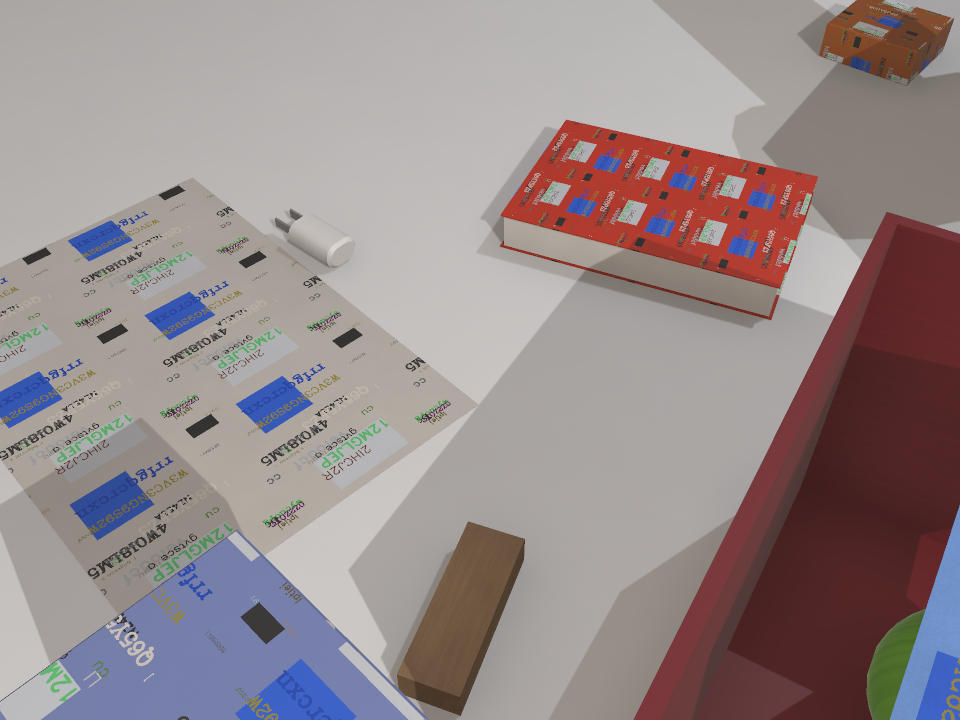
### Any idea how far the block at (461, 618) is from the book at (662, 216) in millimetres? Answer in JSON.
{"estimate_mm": 303}

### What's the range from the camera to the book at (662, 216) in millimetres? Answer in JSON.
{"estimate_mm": 623}

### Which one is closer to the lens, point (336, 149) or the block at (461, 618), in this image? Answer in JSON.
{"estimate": "block at (461, 618)"}

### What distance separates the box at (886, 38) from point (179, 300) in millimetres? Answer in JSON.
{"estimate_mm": 571}

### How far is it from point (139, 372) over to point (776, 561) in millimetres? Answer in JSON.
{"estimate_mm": 361}

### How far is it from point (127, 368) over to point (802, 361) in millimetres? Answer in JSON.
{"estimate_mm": 389}

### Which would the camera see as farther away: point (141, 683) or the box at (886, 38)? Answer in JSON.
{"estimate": "box at (886, 38)"}

